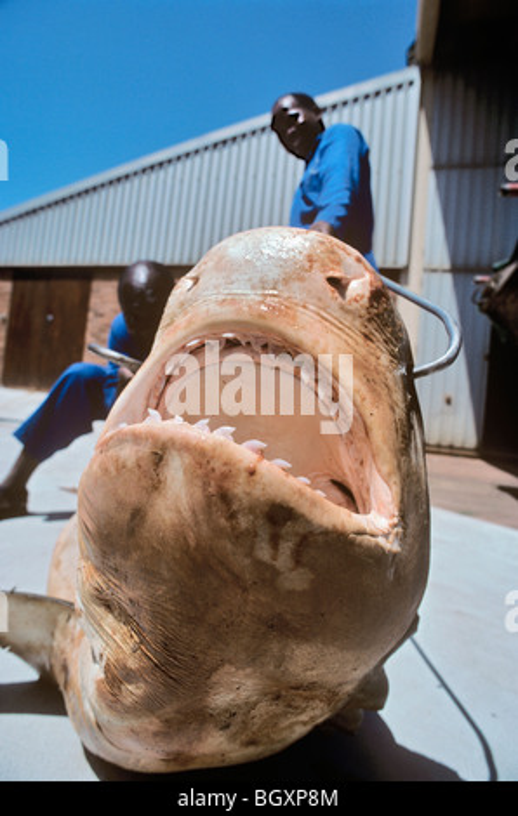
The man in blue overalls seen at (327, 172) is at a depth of 272.4cm.
